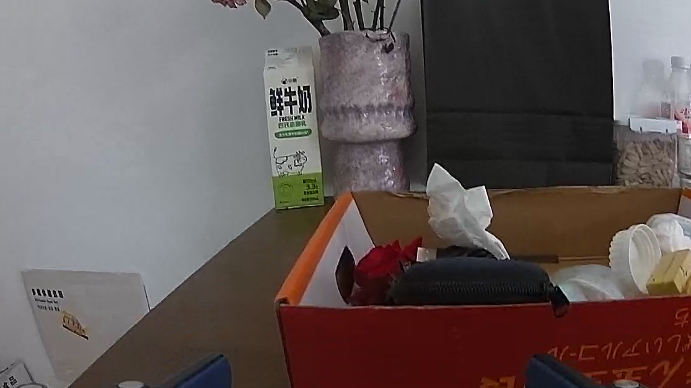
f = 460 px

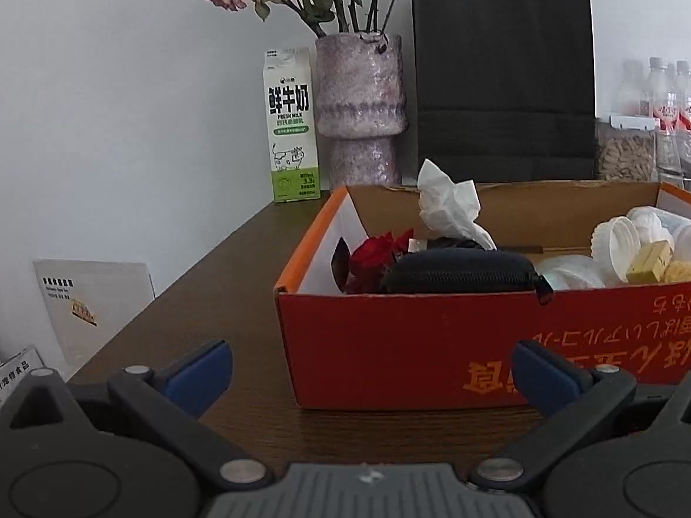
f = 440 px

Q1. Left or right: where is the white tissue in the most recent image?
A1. Right

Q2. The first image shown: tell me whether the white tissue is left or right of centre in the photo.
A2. Right

